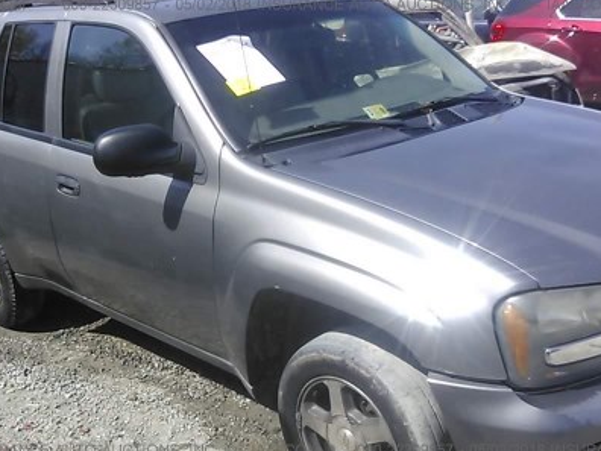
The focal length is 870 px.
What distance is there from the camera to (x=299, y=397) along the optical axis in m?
3.07

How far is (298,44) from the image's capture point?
12.2 ft

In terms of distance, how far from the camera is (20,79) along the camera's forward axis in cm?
447

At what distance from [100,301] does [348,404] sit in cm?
164

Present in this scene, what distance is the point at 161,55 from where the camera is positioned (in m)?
3.55

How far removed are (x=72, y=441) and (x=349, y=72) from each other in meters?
2.02

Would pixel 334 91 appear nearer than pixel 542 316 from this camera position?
No

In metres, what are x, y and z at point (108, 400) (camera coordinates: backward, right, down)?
(-4.23, -0.93, 0.84)

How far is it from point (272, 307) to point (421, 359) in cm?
73

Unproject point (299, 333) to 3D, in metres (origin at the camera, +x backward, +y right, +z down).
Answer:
(-3.25, 0.00, 0.40)

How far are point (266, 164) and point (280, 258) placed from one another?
1.29 ft

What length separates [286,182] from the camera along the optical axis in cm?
307

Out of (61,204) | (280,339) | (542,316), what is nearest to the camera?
(542,316)

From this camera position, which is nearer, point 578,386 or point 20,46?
point 578,386

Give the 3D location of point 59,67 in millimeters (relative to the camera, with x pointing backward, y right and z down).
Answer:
(-4153, -1112, -728)

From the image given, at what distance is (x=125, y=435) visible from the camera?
3892 millimetres

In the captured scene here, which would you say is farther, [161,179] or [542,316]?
[161,179]

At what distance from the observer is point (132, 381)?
440 cm

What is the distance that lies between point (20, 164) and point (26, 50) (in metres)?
0.58

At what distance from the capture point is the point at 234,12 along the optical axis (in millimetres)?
3788

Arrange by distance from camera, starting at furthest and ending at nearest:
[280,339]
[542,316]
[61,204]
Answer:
[61,204] > [280,339] > [542,316]

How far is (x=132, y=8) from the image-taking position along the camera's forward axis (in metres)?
3.84

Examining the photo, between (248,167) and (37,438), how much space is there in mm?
1708
